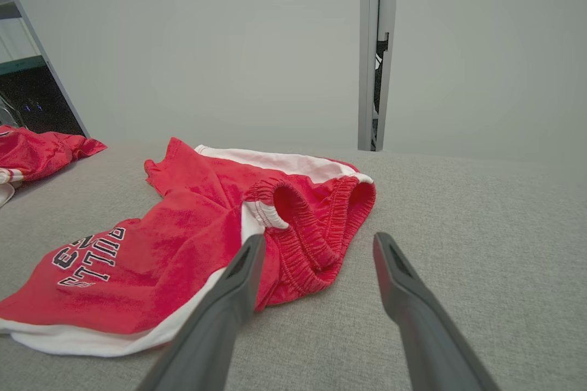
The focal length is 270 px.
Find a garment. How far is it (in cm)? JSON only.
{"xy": [116, 288], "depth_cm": 18.9}
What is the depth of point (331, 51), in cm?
60.5
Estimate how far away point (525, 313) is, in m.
0.179
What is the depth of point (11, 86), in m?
1.059
